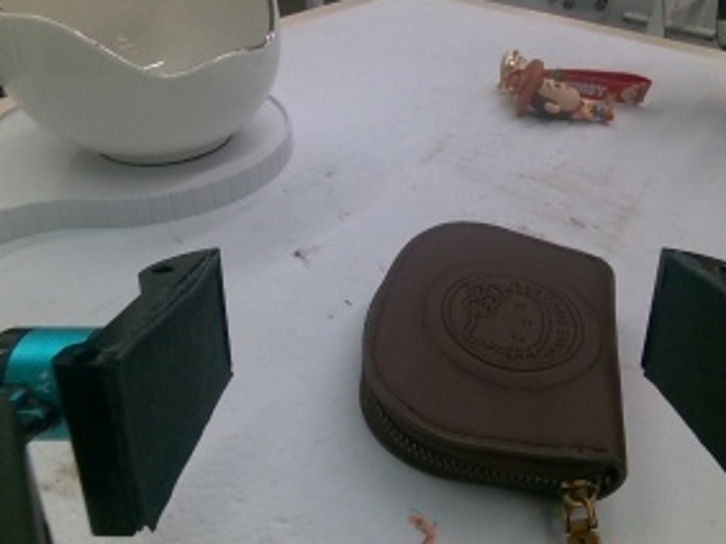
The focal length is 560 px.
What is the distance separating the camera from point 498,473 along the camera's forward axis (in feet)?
0.522

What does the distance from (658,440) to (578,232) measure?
0.125m

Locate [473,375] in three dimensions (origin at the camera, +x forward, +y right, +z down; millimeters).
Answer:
(171, 34, 32)

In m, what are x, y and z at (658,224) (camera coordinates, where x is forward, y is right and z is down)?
(0.291, 0.158, -0.025)

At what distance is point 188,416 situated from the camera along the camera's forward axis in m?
0.091

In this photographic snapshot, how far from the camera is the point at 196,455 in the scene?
178 millimetres

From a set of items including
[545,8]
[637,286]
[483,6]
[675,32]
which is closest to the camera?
[637,286]

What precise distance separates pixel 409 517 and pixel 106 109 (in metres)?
0.210

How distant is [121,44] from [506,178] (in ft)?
0.774

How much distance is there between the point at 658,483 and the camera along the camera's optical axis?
17.3cm

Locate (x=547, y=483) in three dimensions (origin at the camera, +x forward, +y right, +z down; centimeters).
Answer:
(15.8, 5.3, 6.1)

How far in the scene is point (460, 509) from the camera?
16.5 cm

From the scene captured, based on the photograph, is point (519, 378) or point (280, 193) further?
point (280, 193)

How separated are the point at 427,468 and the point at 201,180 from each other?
0.612ft

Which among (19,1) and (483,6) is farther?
(483,6)

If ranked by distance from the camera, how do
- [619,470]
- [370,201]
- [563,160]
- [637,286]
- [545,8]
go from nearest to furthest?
[619,470] → [637,286] → [370,201] → [563,160] → [545,8]

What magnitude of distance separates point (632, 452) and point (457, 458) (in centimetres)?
6.7

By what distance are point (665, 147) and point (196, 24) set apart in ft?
1.017

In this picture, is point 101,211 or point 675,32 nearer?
point 101,211

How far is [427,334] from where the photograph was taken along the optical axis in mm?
184

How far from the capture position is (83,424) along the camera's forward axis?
7.2cm

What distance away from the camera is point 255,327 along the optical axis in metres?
0.223

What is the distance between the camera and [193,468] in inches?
6.85
